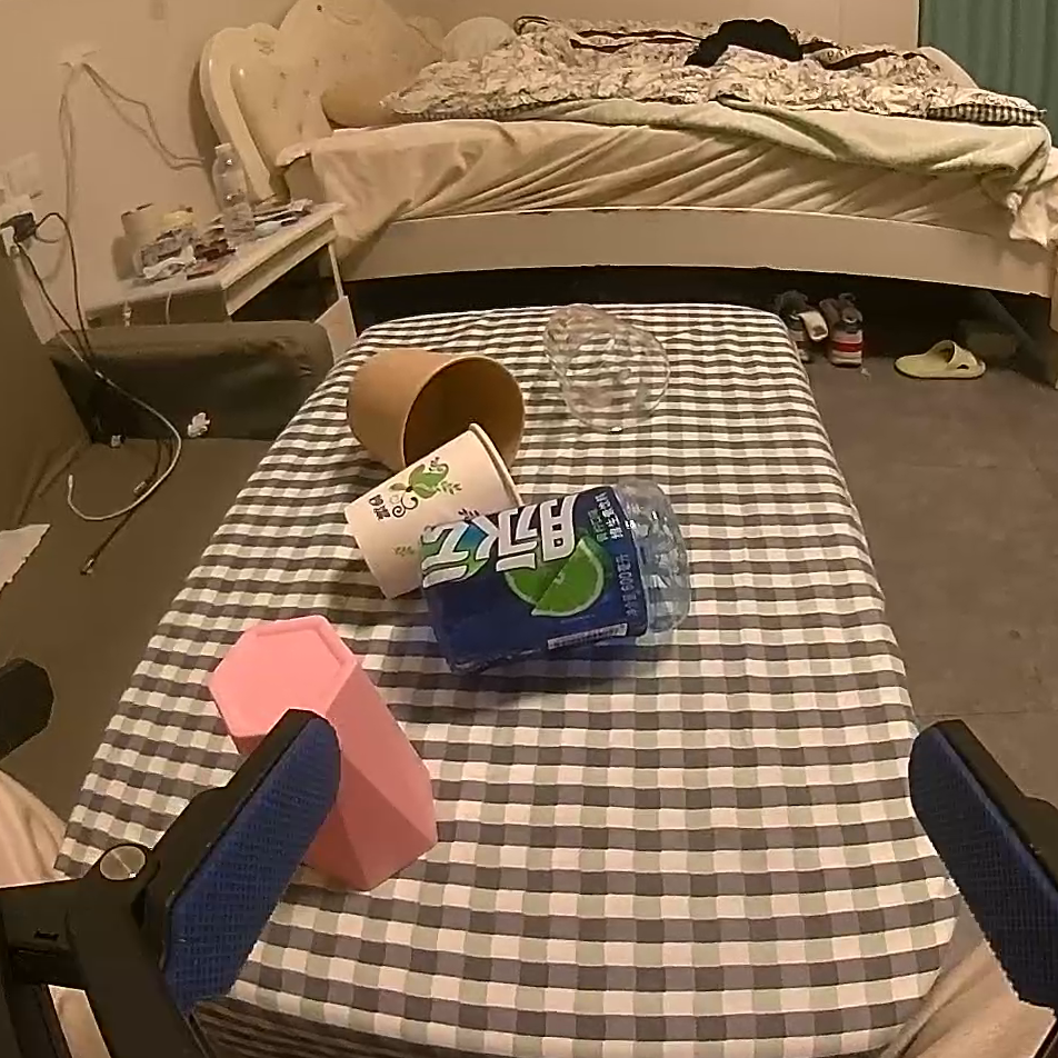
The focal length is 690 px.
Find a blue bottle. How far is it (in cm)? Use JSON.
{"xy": [575, 570], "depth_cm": 27.5}
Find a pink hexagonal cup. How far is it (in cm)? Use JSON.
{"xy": [285, 666], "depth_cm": 19.1}
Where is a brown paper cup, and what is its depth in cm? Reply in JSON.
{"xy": [408, 410], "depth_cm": 34.8}
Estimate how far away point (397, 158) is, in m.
1.343
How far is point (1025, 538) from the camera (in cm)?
109.9
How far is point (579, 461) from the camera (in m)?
0.429
